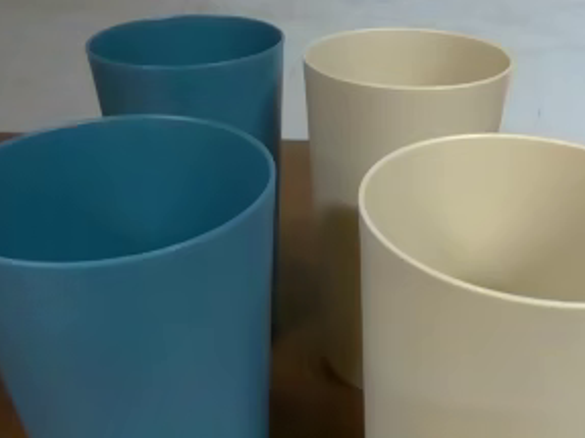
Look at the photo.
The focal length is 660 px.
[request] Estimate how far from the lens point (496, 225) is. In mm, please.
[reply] I'd estimate 213 millimetres.
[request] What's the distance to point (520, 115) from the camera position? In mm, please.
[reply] Close to 610 millimetres.
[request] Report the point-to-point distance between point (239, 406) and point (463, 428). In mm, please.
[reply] Looks like 73 millimetres.
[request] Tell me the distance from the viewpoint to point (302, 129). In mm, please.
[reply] 636 millimetres.
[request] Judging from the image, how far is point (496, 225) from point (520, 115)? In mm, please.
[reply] roughly 435 millimetres
